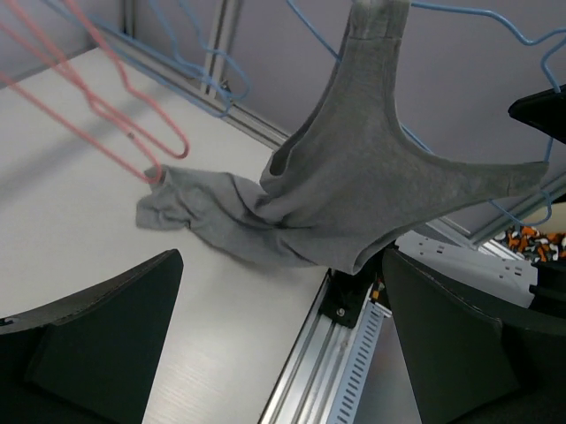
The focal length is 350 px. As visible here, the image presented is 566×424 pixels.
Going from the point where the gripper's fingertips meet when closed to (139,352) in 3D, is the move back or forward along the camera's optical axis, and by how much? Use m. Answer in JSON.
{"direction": "back", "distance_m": 0.040}

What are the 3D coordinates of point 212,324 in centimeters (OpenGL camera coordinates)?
(-11.2, -16.5, -53.3)

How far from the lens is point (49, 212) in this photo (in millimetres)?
544

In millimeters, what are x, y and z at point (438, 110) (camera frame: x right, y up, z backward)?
(305, 213, -687)

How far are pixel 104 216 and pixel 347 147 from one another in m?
0.42

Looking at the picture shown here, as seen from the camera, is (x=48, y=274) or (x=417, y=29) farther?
(x=417, y=29)

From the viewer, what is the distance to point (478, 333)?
77mm

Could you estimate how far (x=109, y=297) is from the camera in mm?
92

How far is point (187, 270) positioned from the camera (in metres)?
0.57

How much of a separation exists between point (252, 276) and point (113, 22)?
72.2 centimetres

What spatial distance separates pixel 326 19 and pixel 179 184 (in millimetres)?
427

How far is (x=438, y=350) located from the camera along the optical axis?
9.8cm

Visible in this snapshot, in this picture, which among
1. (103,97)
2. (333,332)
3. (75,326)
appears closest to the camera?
(75,326)

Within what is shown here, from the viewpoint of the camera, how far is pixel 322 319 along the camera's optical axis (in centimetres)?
59.8

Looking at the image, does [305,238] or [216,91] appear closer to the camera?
[305,238]

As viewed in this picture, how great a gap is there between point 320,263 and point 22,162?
52.5 cm

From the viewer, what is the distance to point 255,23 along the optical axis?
732 mm

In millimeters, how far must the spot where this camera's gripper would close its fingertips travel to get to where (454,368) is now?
79

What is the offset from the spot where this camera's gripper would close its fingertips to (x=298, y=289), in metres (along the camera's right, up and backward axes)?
(0.025, -0.111, -0.468)

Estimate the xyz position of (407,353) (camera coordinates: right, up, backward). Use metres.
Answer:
(0.043, -0.049, -0.123)

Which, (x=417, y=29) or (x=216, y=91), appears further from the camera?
(x=216, y=91)

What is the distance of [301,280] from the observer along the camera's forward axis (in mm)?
629

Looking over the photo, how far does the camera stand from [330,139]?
15.79 inches

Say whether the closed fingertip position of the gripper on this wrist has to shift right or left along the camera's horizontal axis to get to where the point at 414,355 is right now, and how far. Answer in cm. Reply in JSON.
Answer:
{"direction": "right", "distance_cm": 4.5}

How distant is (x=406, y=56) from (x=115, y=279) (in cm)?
68.8

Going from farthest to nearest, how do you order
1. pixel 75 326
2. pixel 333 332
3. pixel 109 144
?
pixel 109 144 → pixel 333 332 → pixel 75 326

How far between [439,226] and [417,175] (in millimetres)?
503
